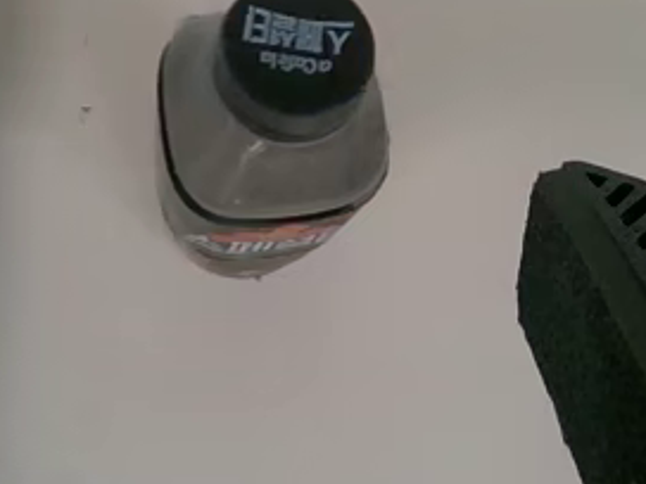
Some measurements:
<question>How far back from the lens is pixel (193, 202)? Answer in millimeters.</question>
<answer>about 265 mm</answer>
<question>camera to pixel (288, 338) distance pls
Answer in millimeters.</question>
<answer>about 379 mm</answer>
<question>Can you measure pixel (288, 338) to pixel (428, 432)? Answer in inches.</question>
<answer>about 2.6 in</answer>
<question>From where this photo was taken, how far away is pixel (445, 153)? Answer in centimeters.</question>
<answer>about 40.7 cm</answer>
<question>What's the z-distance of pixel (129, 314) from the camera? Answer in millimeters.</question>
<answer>about 369 mm</answer>
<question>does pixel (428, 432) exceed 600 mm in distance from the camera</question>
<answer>no</answer>
